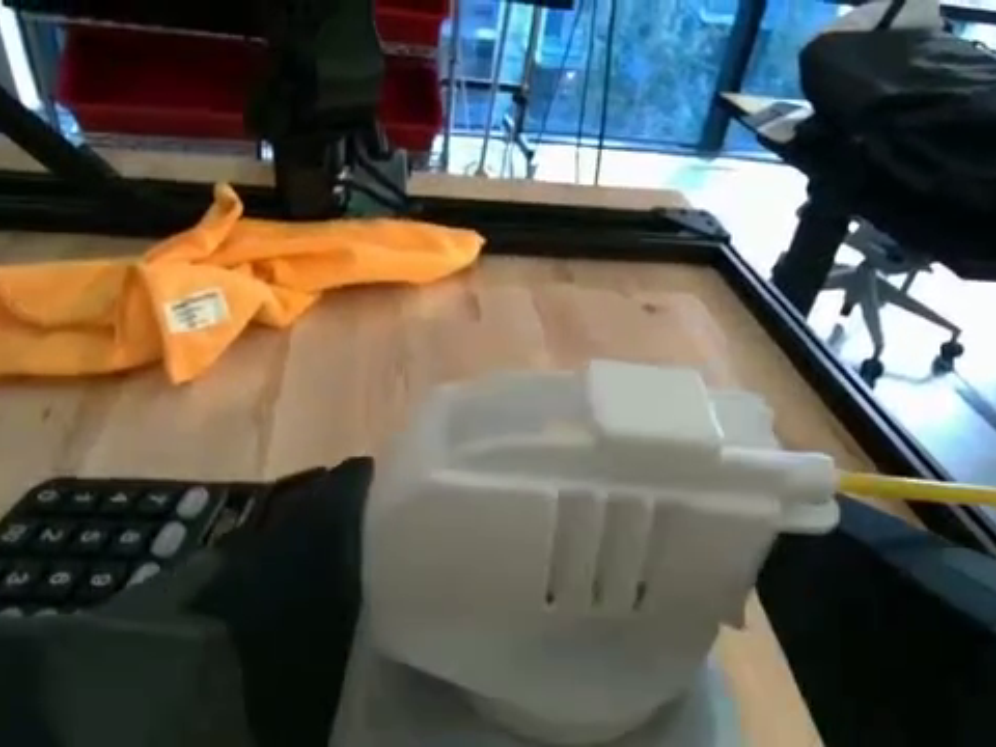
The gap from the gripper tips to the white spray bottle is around 3.2 cm.
